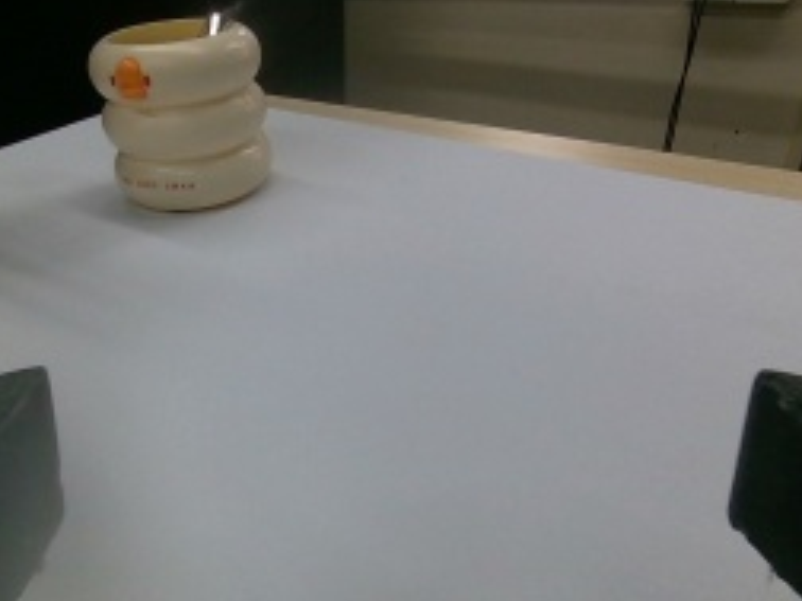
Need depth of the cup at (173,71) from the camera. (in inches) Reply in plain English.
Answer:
The distance from the camera to the cup at (173,71) is 14.9 in.
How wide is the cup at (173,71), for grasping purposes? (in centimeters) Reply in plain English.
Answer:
The cup at (173,71) measures 9.9 cm across.
